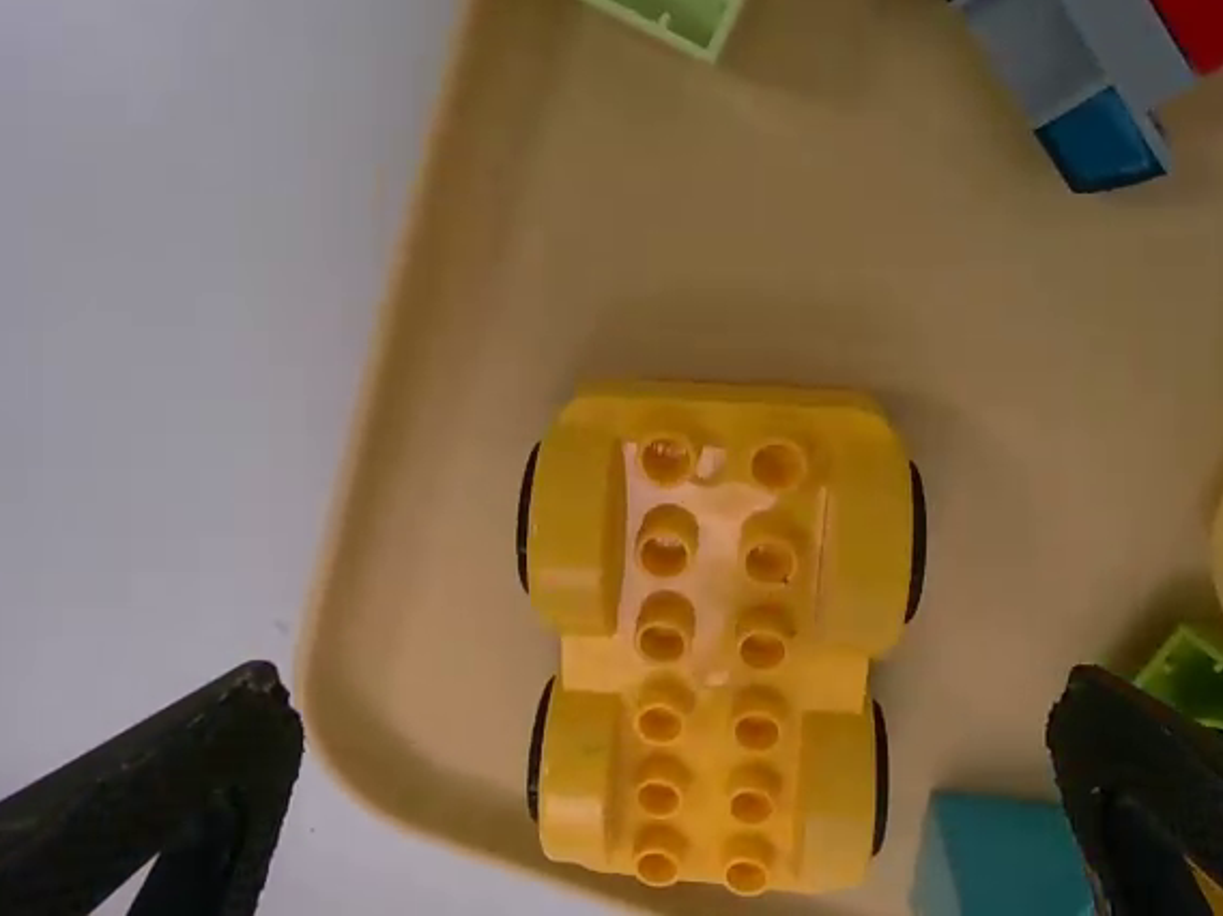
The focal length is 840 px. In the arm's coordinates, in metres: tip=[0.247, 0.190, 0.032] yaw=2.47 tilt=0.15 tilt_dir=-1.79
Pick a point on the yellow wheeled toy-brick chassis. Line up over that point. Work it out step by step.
Yellow wheeled toy-brick chassis: at (712, 628)
Spot straight below the gripper: (685, 546)
Gap right in the image ≈ 0.004 m
Gap up in the image ≈ -0.017 m
Image right, in the arm's axes = (cos(yaw), sin(yaw)) = (cos(2.47), sin(2.47)) = (-0.783, 0.622)
Image up, in the arm's axes = (-sin(yaw), cos(yaw)) = (-0.622, -0.783)
Move = gap right · image right + gap up · image up = 0.004 · (-0.783, 0.622) + (-0.017) · (-0.622, -0.783) = (0.007, 0.016) m
New position = tip + move = (0.247, 0.190) + (0.007, 0.016) = (0.254, 0.206) m
Distance to move = √(0.007² + 0.016²) = 0.017 m
Lined up to begin with (within 0.02 m)? 0.017 < 0.02, so yes
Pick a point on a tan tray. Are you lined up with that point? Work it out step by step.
Tan tray: at (777, 248)
Spot straight below the gripper: (685, 546)
Gap right in the image ≈ 0.014 m
Gap up in the image ≈ 0.043 m
Image right, in the arm's axes = (cos(yaw), sin(yaw)) = (cos(2.47), sin(2.47)) = (-0.783, 0.622)
Image up, in the arm's axes = (-sin(yaw), cos(yaw)) = (-0.622, -0.783)
Move = gap right · image right + gap up · image up = 0.014 · (-0.783, 0.622) + 0.043 · (-0.622, -0.783) = (-0.038, -0.025) m
New position = tip + move = (0.247, 0.190) + (-0.038, -0.025) = (0.209, 0.165) m
Distance to move = √((-0.038)² + (-0.025)²) = 0.045 m
Lined up (within 0.02 m)? 0.045 ≥ 0.02, so no
